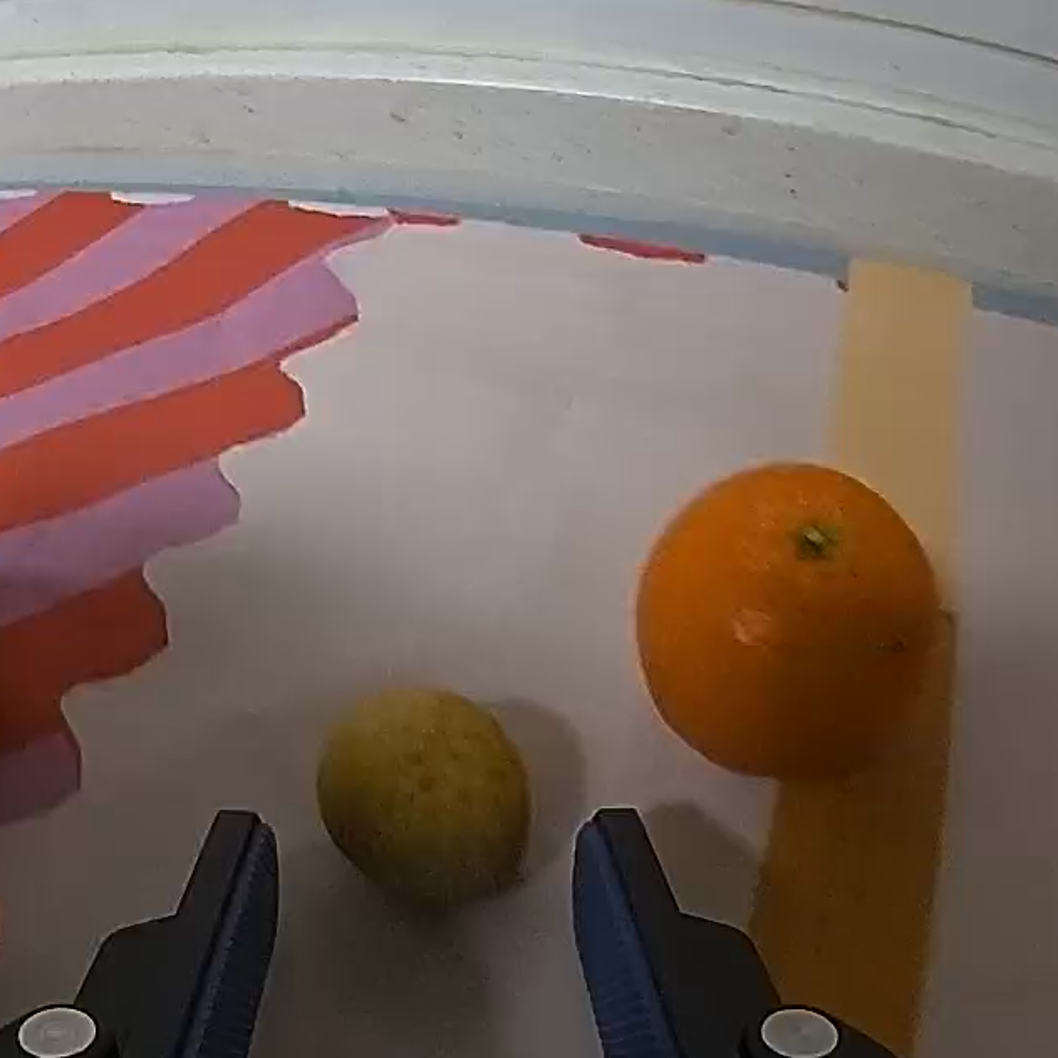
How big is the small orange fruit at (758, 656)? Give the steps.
Physical span ≈ 4.0 cm
Opposite edges: (697, 749), (870, 489)
Span in pixels = √((870 - 697)² + (749 - 489)²) = 312 px
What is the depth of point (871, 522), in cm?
11.9
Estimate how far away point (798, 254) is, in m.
0.19
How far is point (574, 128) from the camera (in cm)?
19.3
